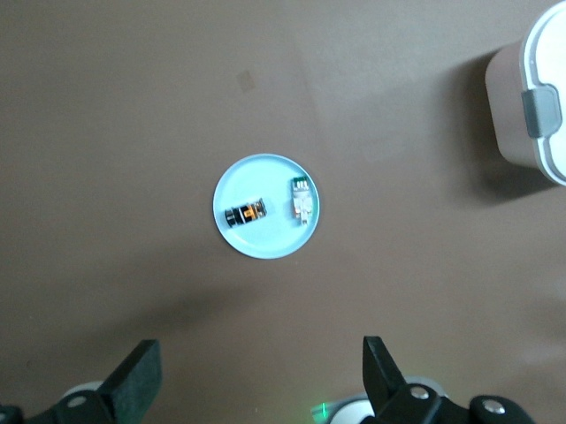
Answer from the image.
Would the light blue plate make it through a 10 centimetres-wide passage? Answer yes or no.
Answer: no
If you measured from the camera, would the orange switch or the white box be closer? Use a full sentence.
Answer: Between the orange switch and the white box, the lens is nearest to the white box.
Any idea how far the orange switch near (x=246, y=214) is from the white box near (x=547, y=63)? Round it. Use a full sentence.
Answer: The orange switch and the white box are 47 centimetres apart.
